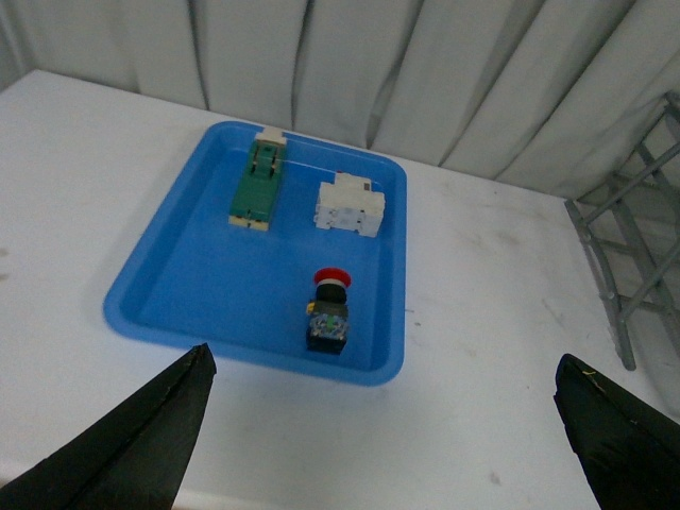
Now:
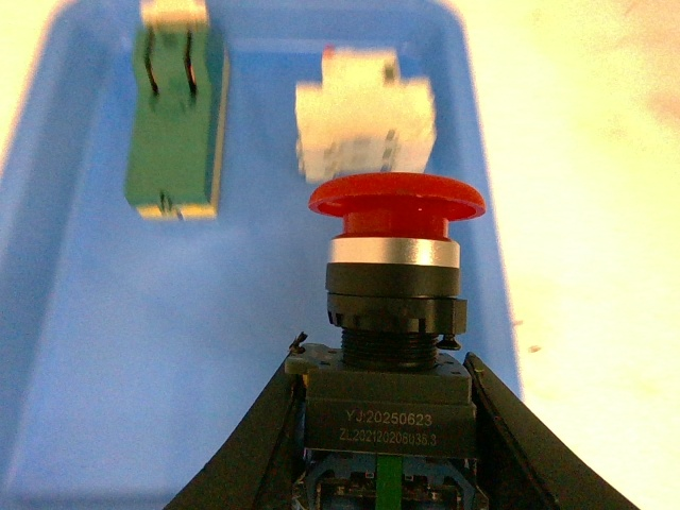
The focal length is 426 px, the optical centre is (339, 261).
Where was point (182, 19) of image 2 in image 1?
[275, 142]
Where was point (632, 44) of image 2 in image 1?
[494, 208]
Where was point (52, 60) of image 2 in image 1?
[204, 146]
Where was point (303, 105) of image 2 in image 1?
[323, 190]
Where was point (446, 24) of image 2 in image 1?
[397, 174]
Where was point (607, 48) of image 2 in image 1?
[481, 206]
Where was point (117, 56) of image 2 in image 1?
[229, 153]
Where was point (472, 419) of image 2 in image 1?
on the gripper
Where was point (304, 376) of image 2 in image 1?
on the gripper
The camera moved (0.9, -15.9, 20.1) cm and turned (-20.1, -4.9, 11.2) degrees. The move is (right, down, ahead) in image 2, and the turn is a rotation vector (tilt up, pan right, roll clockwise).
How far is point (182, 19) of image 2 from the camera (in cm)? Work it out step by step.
Match in image 1: (275, 142)
Lens distortion: small
Corrected for the turn = (275, 142) rotated by (20.1, 4.9, -11.2) degrees = (262, -26)
Disparity in x = 262 - 182 = 80 px
Pixels from centre = 262 - 339 = -77 px
Depth = (focal length * move right - pixels from centre * move ahead) / disparity = (426 * 0.9 - (-77) * 20.1) / 80 = (383.4 - (-1547.7)) / 80 = 1931.1 / 80 = 24.1 cm
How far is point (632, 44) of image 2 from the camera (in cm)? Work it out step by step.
Match in image 1: (494, 208)
Lens distortion: small
Corrected for the turn = (494, 208) rotated by (20.1, 4.9, -11.2) degrees = (529, -3)
Disparity in x = 529 - 632 = -103 px
Pixels from centre = 529 - 339 = 190 px
Depth = (focal length * move right - pixels from centre * move ahead) / disparity = (426 * 0.9 - 190 * 20.1) / (-103) = (383.4 - 3819) / (-103) = -3435.6 / (-103) = 33.4 cm
